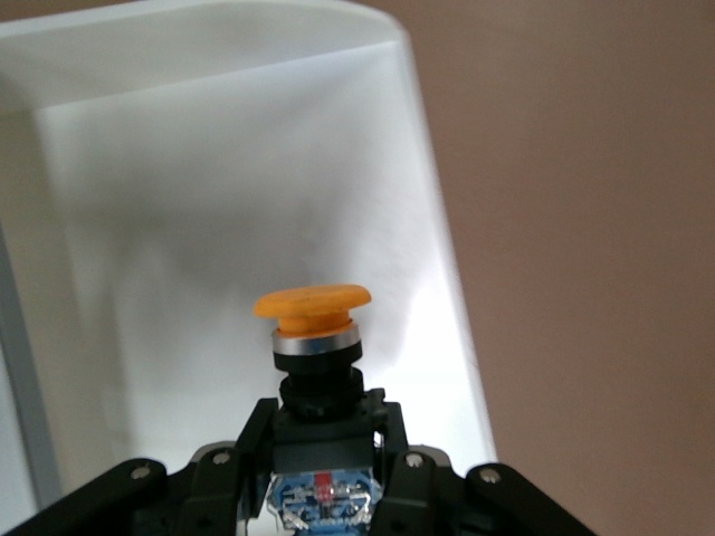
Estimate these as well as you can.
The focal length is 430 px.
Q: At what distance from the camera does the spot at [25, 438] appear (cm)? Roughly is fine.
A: 22 cm
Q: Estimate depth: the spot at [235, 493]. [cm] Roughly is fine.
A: 10 cm
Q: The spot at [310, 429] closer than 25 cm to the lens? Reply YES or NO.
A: YES
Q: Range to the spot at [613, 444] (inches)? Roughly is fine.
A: 17 in
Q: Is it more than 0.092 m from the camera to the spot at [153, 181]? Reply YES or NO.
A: YES
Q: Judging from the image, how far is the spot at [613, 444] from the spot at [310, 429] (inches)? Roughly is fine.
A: 17 in
